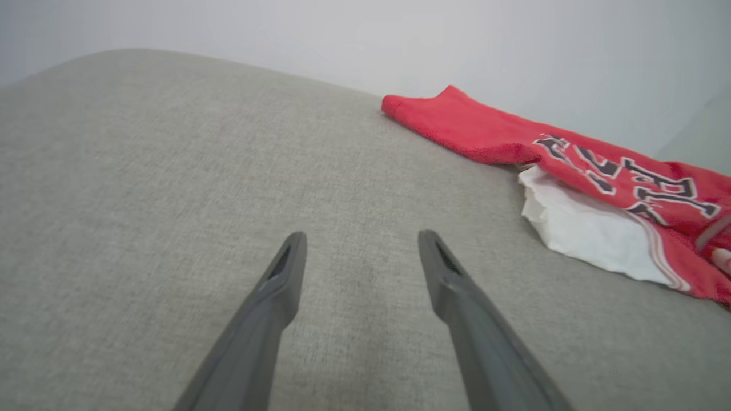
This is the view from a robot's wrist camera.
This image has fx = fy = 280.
Input: Could you estimate how far the pale wall at (342, 33) is from the camera? Not visible? Then just say "not visible".
Output: 0.464 metres
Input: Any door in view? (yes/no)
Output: no
